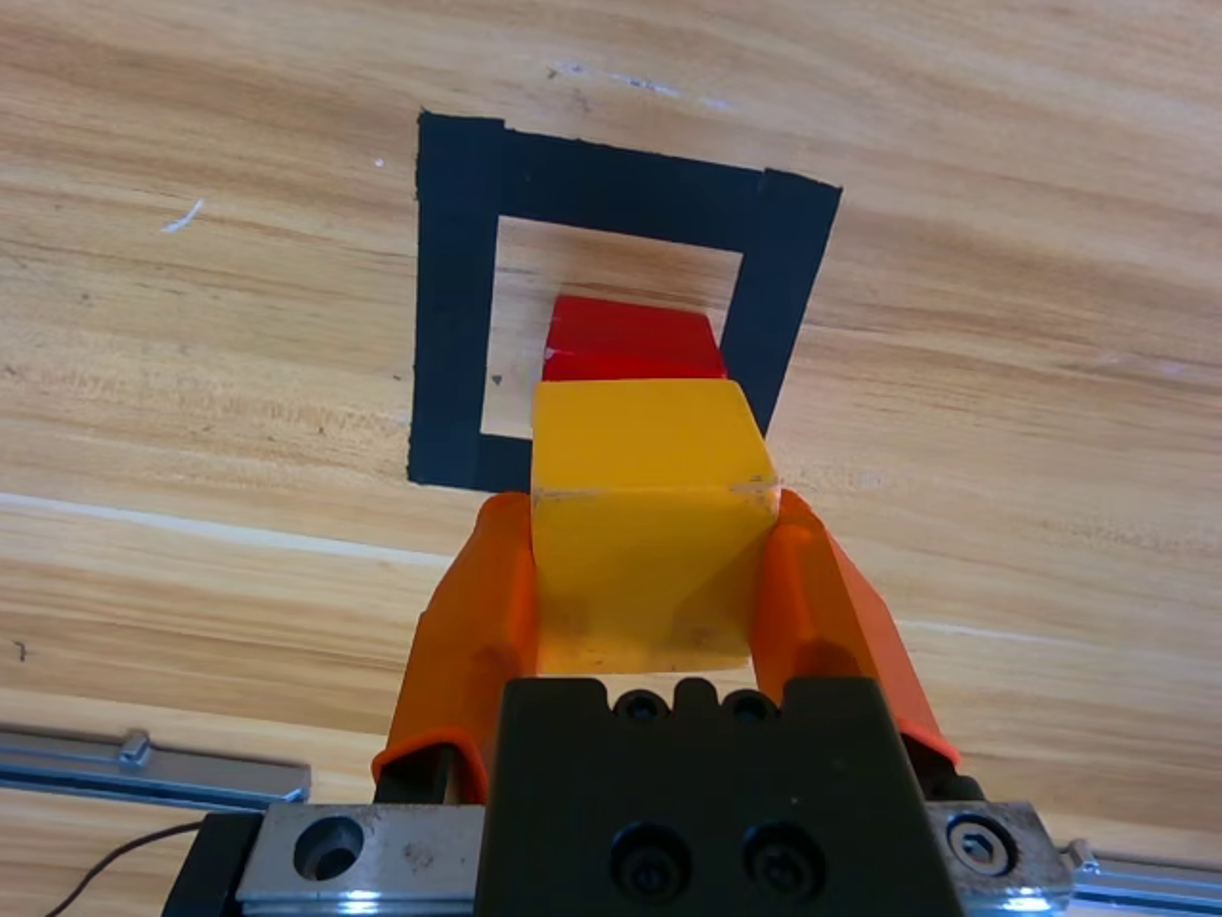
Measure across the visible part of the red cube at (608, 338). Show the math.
Actual size ≈ 4.2 cm
Endpoints: (547, 338), (715, 338)
Size in the image = 715 - 547 = 168 px
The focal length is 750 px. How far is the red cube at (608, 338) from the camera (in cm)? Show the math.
Distance = focal length * actual size / size in the image = 750 * 4.2 / 168 = 18.8 cm
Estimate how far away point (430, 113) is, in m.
0.175
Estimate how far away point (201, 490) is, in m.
0.231
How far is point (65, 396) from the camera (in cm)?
21.5
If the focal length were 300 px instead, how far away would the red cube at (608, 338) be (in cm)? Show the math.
Distance = focal length * actual size / size in the image = 300 * 4.2 / 168 = 7.5 cm
